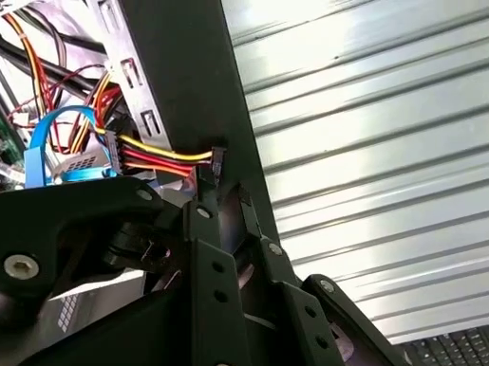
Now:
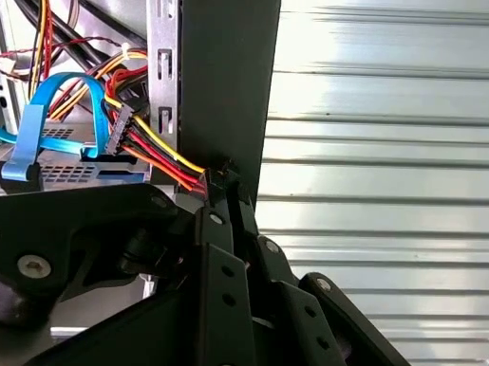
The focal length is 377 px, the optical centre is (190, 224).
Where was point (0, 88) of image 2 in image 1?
[25, 141]
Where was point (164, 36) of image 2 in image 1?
[122, 47]
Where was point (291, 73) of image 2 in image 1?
[284, 30]
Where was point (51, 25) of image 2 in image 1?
[42, 69]
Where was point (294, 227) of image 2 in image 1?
[339, 181]
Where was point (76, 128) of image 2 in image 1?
[97, 154]
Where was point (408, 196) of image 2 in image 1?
[456, 112]
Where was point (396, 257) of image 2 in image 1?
[464, 180]
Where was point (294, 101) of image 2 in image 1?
[297, 57]
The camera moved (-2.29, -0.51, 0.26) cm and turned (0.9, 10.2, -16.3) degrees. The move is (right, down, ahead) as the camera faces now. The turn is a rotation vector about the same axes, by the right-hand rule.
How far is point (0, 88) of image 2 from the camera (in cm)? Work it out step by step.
In image 1: (25, 141)
Lens distortion: small
Corrected for the turn = (25, 141) rotated by (-0.9, -10.2, 16.3) degrees = (-27, 83)
Shift in x = -27 - 0 = -27 px
Pixels from centre = -27 - 190 = -217 px
Depth = (focal length * move right - pixels from centre * move ahead) / shift = (377 * (-2.29) - (-217) * 0.26) / (-27) = (-863.33 - (-56.42)) / (-27) = -806.91 / (-27) = 29.9 cm
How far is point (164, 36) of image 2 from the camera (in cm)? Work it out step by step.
In image 1: (122, 47)
Lens distortion: small
Corrected for the turn = (122, 47) rotated by (-0.9, -10.2, 16.3) degrees = (106, 26)
Shift in x = 106 - 164 = -58 px
Pixels from centre = 106 - 190 = -84 px
Depth = (focal length * move right - pixels from centre * move ahead) / shift = (377 * (-2.29) - (-84) * 0.26) / (-58) = (-863.33 - (-21.84)) / (-58) = -841.49 / (-58) = 14.5 cm
